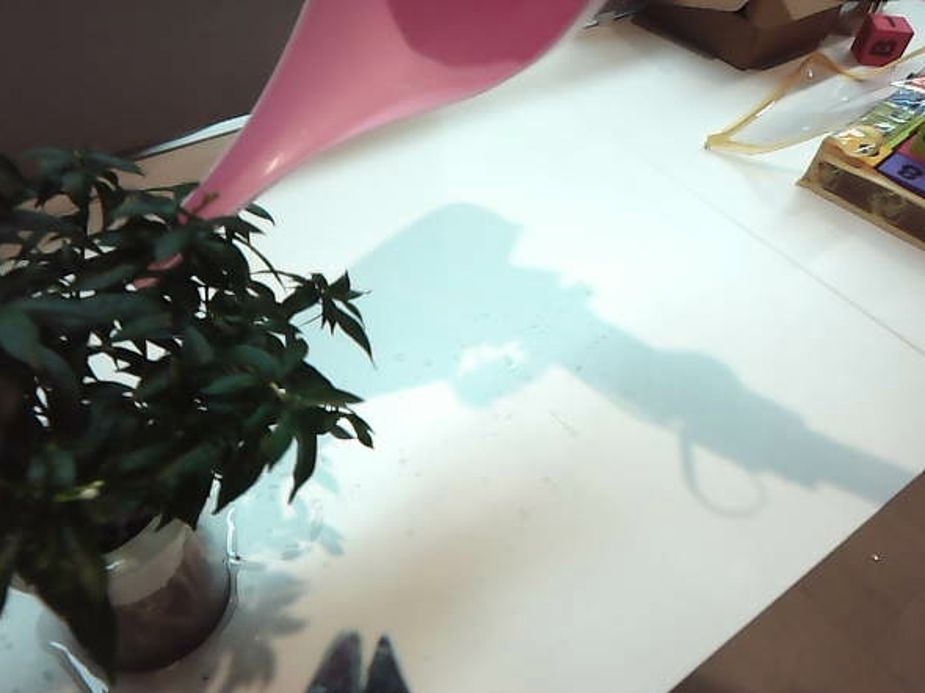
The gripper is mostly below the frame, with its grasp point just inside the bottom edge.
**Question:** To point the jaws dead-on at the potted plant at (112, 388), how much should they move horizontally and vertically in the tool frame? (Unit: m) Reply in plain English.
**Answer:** Aligning the claw with the potted plant at (112, 388) in the gripper's own frame takes 0.096 metres left and 0.035 metres down.

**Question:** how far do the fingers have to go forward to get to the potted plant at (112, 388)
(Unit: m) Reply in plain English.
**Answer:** Along the tool axis, the potted plant at (112, 388) sits beyond the tool tip by 0.134 metres.

